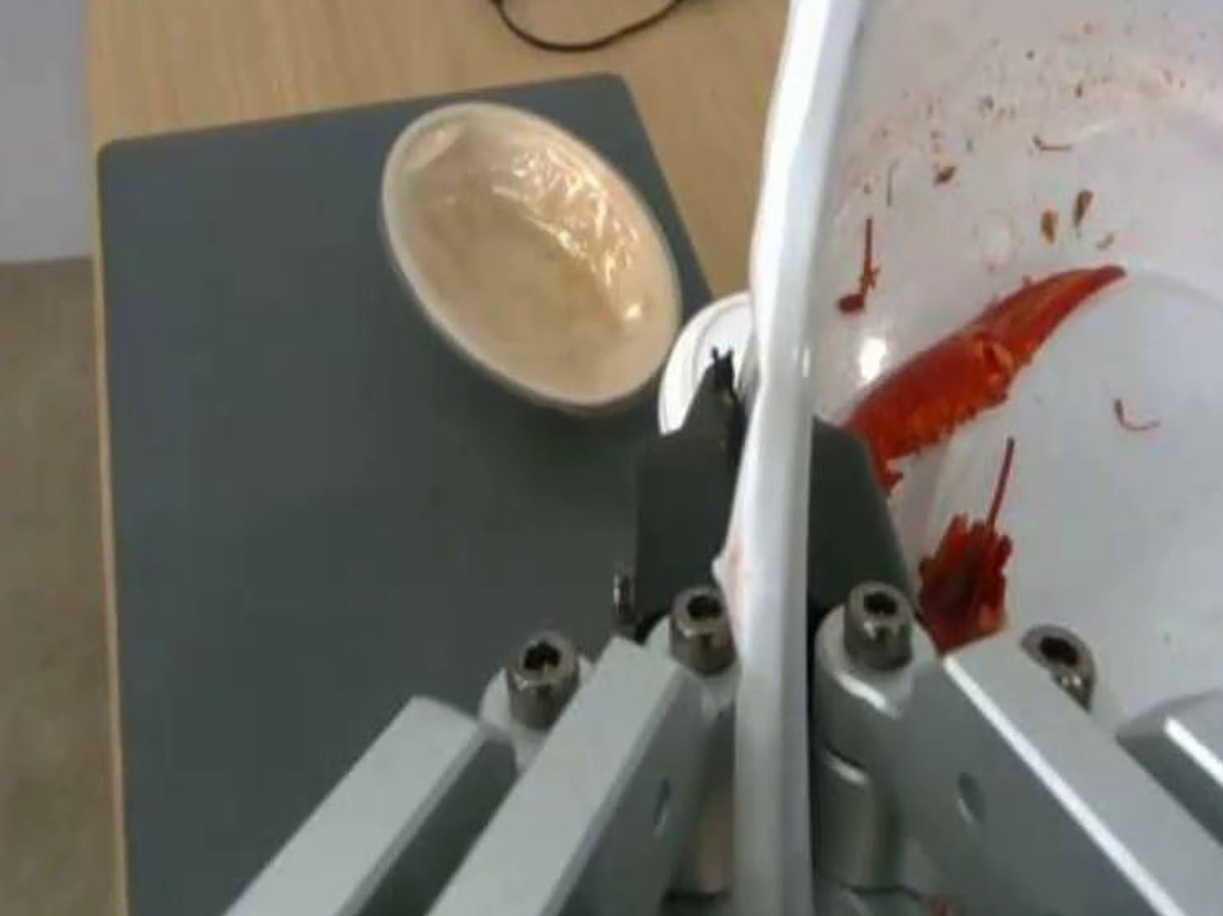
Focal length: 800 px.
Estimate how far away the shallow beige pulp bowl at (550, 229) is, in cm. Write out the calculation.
True span ≈ 15.0 cm
Edges: (451, 343), (608, 164)
Apparent span = sqrt((608 - 451)^2 + (343 - 164)^2) = 238 px
Depth = focal length * true span / apparent span = 800 * 15.0 / 238 = 50.4 cm
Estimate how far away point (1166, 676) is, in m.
0.171
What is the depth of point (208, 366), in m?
0.501
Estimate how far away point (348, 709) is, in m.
0.426
